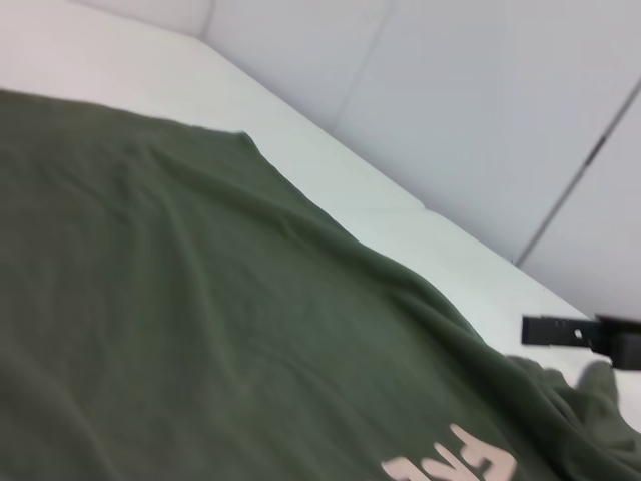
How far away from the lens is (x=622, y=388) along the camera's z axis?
644 mm

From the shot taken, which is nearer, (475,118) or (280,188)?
(280,188)

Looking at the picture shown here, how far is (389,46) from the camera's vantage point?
3.311 ft

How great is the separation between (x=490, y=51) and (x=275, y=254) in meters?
0.566

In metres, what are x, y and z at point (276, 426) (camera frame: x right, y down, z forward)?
(-0.021, 0.102, 0.343)

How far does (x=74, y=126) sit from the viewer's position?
56.1 centimetres

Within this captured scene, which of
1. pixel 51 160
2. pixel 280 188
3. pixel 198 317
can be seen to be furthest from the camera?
pixel 280 188

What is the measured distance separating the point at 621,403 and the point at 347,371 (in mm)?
342

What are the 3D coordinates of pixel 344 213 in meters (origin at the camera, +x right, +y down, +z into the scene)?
(0.036, -0.037, 0.722)

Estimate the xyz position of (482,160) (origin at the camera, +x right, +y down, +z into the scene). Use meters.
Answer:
(0.255, -0.128, 0.930)

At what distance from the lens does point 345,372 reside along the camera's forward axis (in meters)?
0.422

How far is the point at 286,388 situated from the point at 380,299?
195mm

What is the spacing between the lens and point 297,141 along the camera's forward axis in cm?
90.6

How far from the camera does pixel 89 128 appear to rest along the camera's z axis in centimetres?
57.2

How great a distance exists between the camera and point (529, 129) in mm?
889

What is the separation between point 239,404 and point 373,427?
0.091 meters

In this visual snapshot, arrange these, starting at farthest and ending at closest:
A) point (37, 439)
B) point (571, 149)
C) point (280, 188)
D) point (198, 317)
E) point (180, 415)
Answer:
point (571, 149), point (280, 188), point (198, 317), point (180, 415), point (37, 439)

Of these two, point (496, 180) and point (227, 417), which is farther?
point (496, 180)

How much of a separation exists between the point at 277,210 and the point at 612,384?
1.116ft

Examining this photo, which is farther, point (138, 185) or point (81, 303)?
point (138, 185)

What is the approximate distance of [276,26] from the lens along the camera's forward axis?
111.9 centimetres

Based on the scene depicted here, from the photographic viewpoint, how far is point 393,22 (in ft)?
3.288

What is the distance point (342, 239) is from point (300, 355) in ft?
0.630
